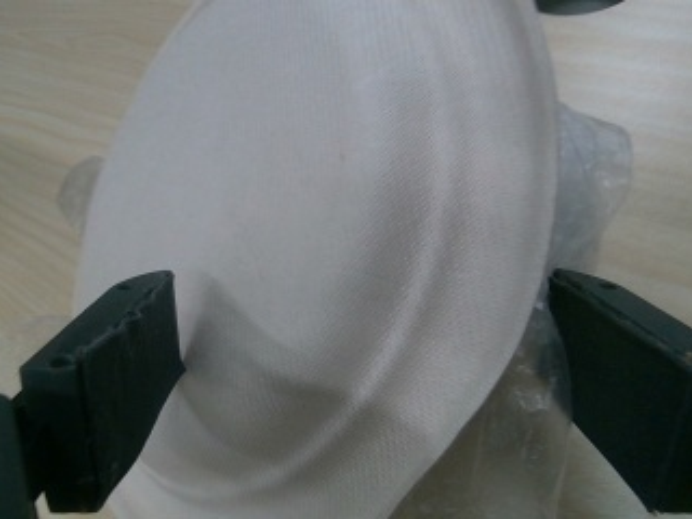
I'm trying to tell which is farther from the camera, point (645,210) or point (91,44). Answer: Point (91,44).
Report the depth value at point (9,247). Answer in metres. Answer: ~0.211m.
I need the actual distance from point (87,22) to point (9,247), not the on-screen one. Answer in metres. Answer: ~0.207m.
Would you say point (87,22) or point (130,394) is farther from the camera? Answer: Point (87,22).
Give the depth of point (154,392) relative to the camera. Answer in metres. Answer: ~0.083m.
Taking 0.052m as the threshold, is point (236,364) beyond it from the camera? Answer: Yep.
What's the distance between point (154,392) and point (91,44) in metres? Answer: ~0.314m.
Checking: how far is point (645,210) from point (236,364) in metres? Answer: ~0.129m.
